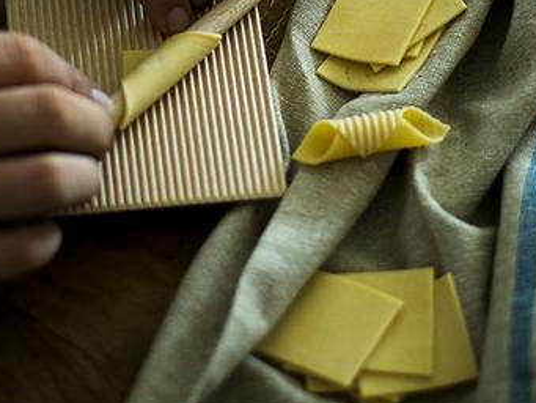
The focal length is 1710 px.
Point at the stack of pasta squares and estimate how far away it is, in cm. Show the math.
Location: (374, 336)
Opposite edges: (261, 342), (469, 336)
Span in the image = √((469 − 261)² + (342 − 336)²) = 208 px
Real span ≈ 7.3 cm
Depth = focal length × real span / span in the image = 1710 × 7.3 / 208 = 60.0 cm
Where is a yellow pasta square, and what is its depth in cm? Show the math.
Location: (330, 328)
Opposite edges: (269, 358), (395, 298)
Span in the image = √((395 − 269)² + (358 − 298)²) = 140 px
Real span ≈ 4.9 cm
Depth = focal length × real span / span in the image = 1710 × 4.9 / 140 = 59.9 cm
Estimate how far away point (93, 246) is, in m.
0.630
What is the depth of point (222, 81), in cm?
65.5
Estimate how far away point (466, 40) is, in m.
0.676
